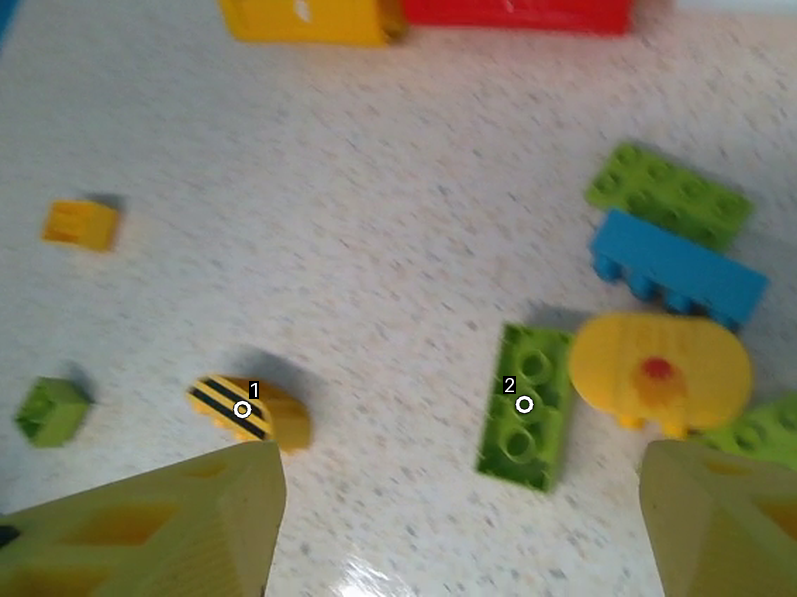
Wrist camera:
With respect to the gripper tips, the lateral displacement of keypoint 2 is 0.028 metres right.
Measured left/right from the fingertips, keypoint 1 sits 0.104 metres left.
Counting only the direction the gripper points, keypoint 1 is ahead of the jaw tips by 0.140 metres.
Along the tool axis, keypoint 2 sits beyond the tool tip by 0.109 metres.
